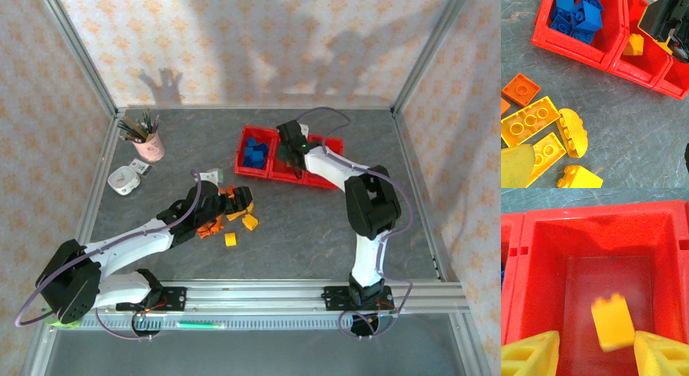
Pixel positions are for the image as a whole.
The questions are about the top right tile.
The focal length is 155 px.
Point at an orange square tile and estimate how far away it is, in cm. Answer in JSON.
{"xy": [521, 89], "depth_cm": 19.1}
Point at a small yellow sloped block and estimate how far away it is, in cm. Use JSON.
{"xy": [579, 178], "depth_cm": 17.7}
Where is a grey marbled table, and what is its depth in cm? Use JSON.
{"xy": [640, 118], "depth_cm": 32.0}
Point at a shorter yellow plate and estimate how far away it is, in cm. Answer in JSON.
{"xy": [546, 150], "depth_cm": 18.6}
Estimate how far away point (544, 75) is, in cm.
22.5
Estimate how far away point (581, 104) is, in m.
0.246
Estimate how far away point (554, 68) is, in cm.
23.8
